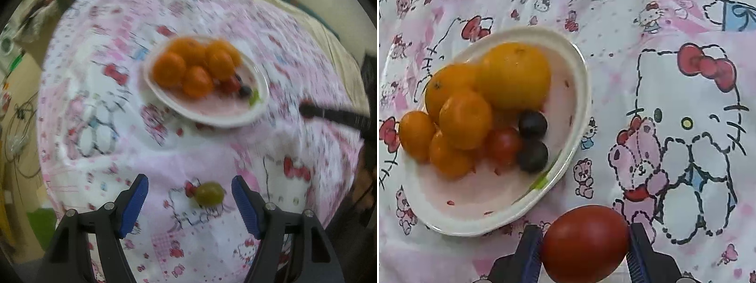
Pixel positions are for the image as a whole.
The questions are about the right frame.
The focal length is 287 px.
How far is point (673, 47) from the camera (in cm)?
19.1
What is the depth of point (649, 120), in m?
0.182
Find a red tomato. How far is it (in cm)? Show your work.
Location: (585, 244)
Edges: (543, 264), (628, 226)
Size in pixels = √((628 - 543)² + (264 - 226)²) = 93 px
Actual size ≈ 3.9 cm
Depth = focal length · actual size / size in pixels = 287 · 3.9 / 93 = 12.0 cm
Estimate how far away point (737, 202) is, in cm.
15.6
